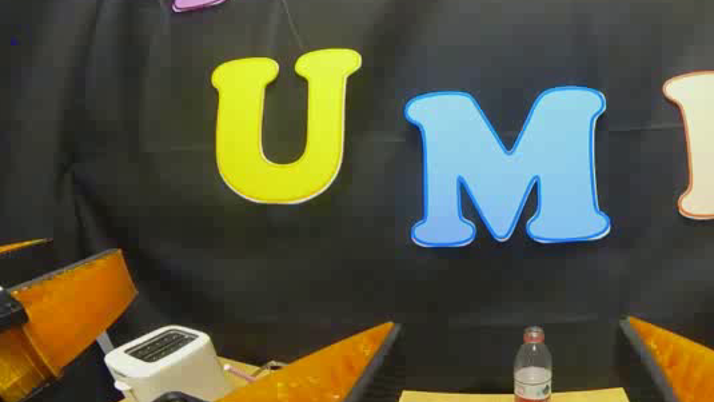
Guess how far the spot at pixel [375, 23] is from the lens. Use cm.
The spot at pixel [375, 23] sits about 76.5 cm away.
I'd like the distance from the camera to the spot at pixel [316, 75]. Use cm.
Maybe 80.0 cm.
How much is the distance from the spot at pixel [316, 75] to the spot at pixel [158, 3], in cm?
About 56.5 cm apart.
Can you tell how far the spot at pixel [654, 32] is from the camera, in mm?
Looks like 596 mm.
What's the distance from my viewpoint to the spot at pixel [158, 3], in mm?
About 926 mm.
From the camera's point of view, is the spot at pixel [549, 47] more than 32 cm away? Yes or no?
yes
